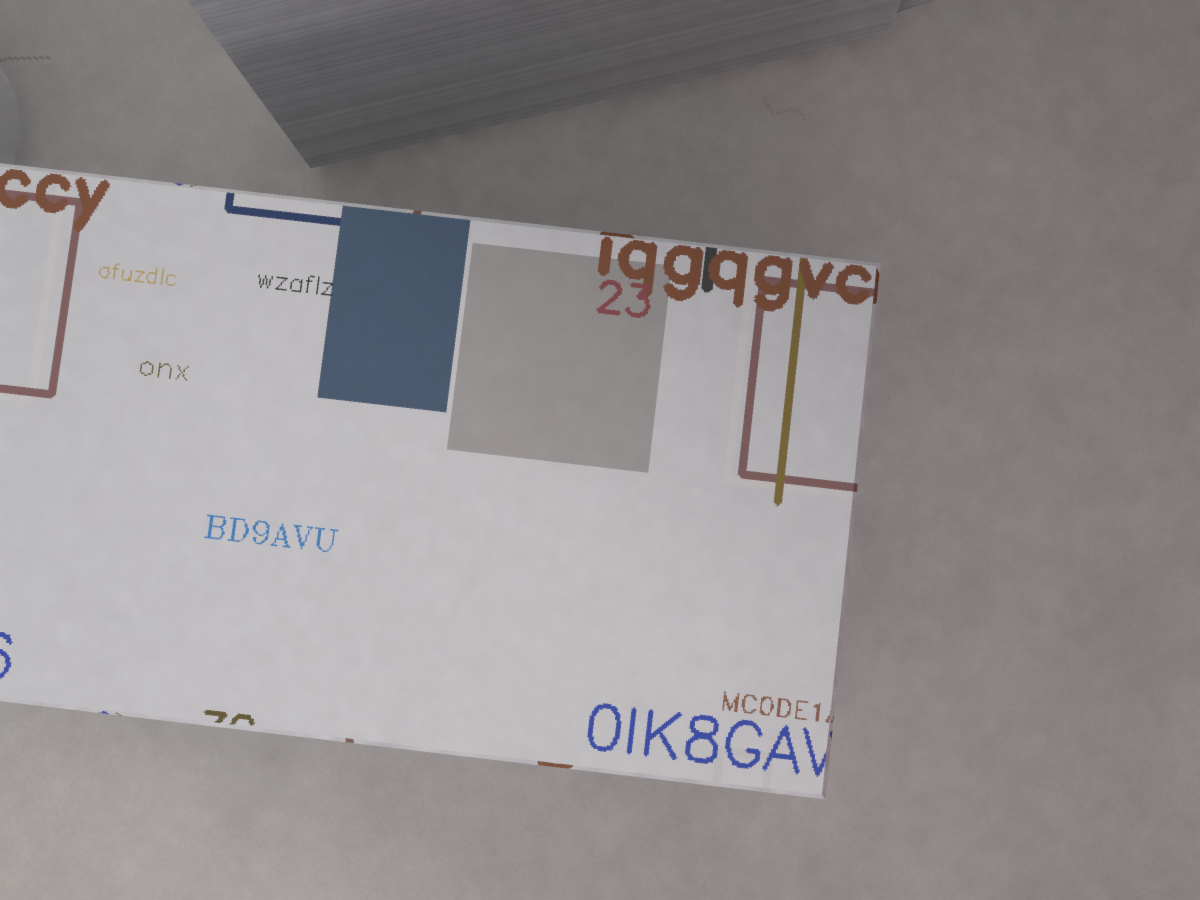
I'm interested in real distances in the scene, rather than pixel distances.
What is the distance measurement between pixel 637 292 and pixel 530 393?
0.026 metres

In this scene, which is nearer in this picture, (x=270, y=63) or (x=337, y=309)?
(x=337, y=309)

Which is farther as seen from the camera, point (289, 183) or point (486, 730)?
point (289, 183)

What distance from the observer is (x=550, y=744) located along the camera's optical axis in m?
0.265

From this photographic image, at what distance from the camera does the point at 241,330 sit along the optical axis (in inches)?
10.68

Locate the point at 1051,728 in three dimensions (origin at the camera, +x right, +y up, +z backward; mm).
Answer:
(105, -64, -355)

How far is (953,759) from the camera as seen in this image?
1.163ft

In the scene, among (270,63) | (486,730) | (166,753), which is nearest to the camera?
(486,730)

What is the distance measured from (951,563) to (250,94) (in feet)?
0.658

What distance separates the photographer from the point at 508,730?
26.5 cm

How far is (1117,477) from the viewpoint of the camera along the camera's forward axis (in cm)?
36.0

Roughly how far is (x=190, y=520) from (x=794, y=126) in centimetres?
17.8

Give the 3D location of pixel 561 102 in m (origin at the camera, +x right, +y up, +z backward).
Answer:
(-0.009, 0.081, -0.359)

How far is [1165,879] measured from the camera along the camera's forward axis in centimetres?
35.2

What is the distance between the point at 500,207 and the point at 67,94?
108 mm

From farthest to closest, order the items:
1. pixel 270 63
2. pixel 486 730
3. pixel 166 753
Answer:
pixel 166 753 → pixel 270 63 → pixel 486 730

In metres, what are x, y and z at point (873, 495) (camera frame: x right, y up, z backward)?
(0.064, -0.011, -0.360)

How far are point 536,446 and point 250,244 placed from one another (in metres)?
0.062

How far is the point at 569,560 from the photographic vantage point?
0.878ft

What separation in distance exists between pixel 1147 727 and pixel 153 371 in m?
0.236

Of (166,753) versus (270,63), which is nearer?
(270,63)

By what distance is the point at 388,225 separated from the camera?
27.3 cm

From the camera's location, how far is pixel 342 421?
0.885 feet
